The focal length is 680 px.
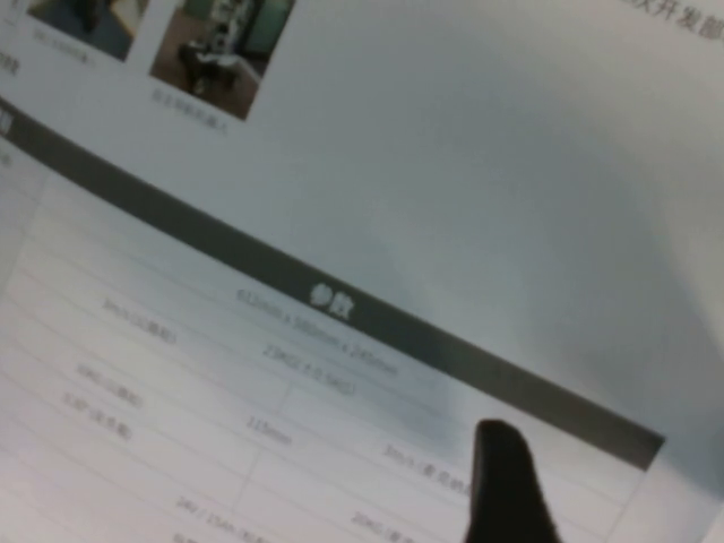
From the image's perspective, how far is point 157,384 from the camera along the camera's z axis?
0.542 feet

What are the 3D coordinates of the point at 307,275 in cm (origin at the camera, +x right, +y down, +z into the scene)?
(-1.2, -0.3, 15.4)

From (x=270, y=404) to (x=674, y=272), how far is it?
91mm

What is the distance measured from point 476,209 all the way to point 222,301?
0.062 meters

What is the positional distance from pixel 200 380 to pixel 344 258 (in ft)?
0.149

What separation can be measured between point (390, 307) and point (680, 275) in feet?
0.193

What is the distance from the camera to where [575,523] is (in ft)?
0.479

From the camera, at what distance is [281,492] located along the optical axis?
15.8cm

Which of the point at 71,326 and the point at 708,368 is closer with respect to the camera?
the point at 708,368

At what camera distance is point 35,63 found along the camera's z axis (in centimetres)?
17.4

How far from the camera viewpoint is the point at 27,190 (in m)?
0.176

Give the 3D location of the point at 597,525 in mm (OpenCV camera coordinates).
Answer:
(50, 50, 145)

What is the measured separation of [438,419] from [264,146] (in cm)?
7.2

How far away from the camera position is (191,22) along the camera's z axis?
0.160m

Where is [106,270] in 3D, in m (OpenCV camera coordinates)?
(-0.062, -0.004, 0.169)

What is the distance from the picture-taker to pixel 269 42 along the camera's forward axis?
15.4 centimetres

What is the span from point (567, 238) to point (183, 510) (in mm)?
108

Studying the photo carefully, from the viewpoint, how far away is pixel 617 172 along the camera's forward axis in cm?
13.9

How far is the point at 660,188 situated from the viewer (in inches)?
5.42
